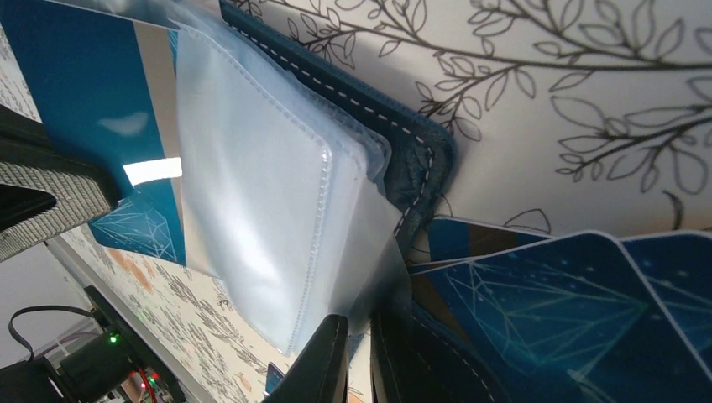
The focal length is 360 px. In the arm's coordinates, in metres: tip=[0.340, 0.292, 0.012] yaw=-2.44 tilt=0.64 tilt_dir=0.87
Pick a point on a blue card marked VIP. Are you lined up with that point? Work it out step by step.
Blue card marked VIP: at (555, 306)
Where the gripper would land, going straight down: (364, 332)
Offset right in the picture: about 0.039 m
Offset up in the picture: about 0.031 m
Picture right, in the arm's axes = (cos(yaw), sin(yaw)) = (cos(-2.44), sin(-2.44)) = (-0.764, -0.645)
Picture up, in the arm's axes = (-sin(yaw), cos(yaw)) = (0.645, -0.764)
Move = offset right * picture right + offset up * picture up = 0.039 * (-0.764, -0.645) + 0.031 * (0.645, -0.764) = (-0.010, -0.049) m
Target = tip + move = (0.340, 0.292) + (-0.010, -0.049) = (0.330, 0.243) m
Distance to move = sqrt((-0.010)^2 + (-0.049)^2) = 0.050 m
Lined up (within 0.02 m)? 0.050 >= 0.02, so no
